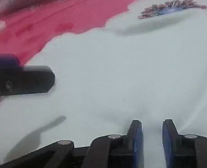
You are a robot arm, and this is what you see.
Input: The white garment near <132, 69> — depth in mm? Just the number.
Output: 208
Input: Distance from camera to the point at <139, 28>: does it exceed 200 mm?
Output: yes
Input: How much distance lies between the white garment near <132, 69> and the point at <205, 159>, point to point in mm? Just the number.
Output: 143
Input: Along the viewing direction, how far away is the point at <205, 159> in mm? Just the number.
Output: 71
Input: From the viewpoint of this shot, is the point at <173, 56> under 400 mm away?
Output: yes
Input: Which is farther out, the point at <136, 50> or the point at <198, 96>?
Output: point at <136, 50>
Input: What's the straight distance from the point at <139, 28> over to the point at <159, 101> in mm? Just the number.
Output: 133
